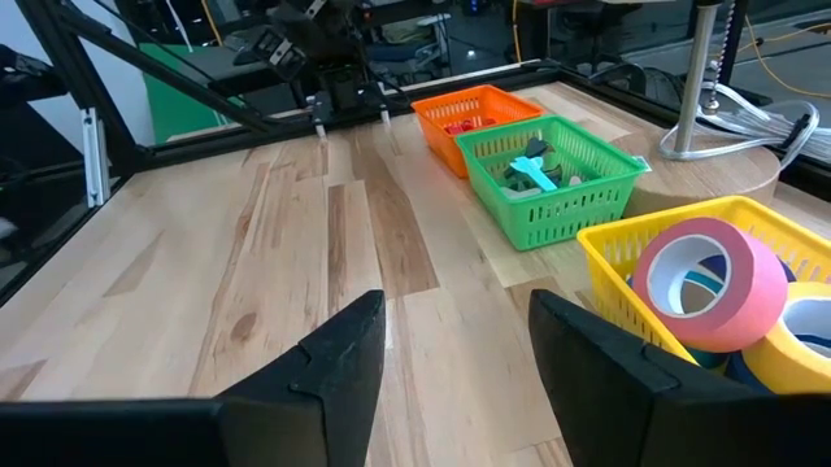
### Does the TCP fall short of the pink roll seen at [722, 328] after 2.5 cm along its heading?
Yes

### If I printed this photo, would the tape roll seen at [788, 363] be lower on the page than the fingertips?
Yes.

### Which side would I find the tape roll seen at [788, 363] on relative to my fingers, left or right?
Right for the tape roll seen at [788, 363].

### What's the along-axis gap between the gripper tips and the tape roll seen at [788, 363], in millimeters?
The tape roll seen at [788, 363]: 50 mm.

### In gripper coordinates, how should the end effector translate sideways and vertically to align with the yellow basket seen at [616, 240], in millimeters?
In the tool frame, pointing the fingers straight at the yellow basket seen at [616, 240] calls for a shift of 109 mm to the right and 41 mm down.

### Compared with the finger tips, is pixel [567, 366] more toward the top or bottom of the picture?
Pixel [567, 366] is nearer the bottom of the picture than the finger tips.

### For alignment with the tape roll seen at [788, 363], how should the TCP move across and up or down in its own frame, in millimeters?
To center the tape roll seen at [788, 363] on the tool axis, the gripper moves 143 mm to the right and 58 mm down.

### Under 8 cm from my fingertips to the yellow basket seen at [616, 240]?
No

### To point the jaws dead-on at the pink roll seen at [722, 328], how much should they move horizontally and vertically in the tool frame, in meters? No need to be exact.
The sideways and vertical offset from the gripper's axis to the pink roll seen at [722, 328] is 0.12 m to the right and 0.05 m down.

